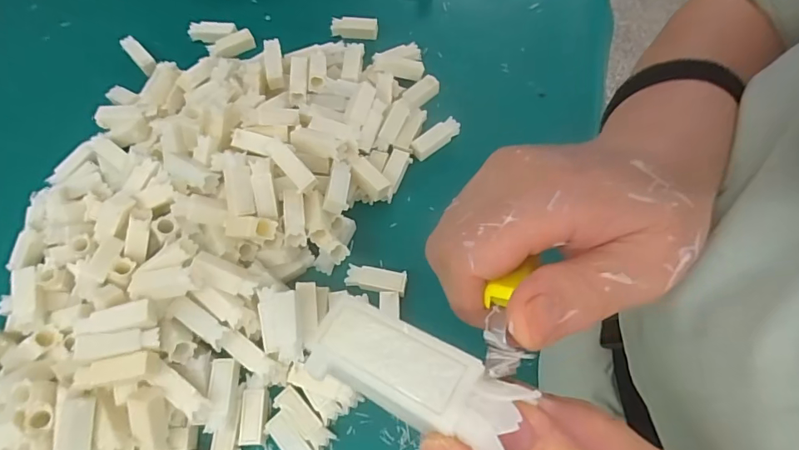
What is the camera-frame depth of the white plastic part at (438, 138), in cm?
55.7
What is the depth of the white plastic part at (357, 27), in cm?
64.0
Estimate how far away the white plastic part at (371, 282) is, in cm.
47.8
